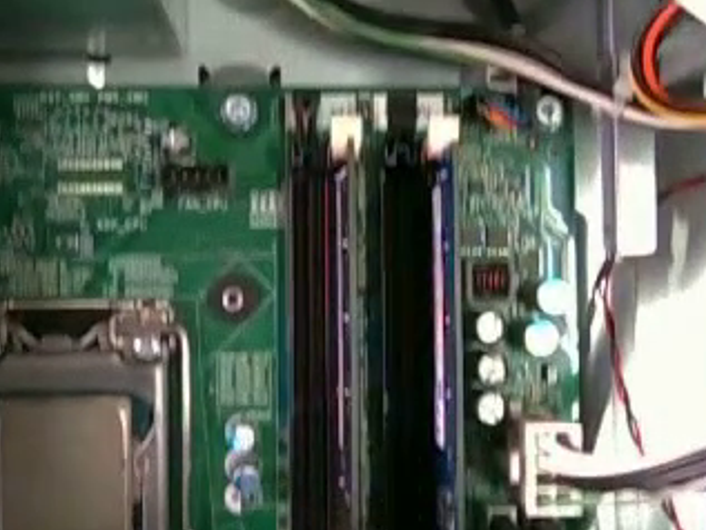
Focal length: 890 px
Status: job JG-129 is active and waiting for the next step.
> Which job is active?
The active job is JG-129.
> depth of point (255,45)
approx. 21.6 cm
> I want to know how far the silver processor socket @ (63,470) is from the camera.
approx. 19.3 cm
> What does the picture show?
It shows the inside of a computer case from above, with a green motherboard, a silver processor socket, memory slots holding modules, and some cables.
> Give me the direct distance from point (504,197) to point (255,45).
approx. 7.1 cm
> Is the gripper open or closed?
The gripper isn't visible, so I can't tell.
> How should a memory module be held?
By its edges, gently.
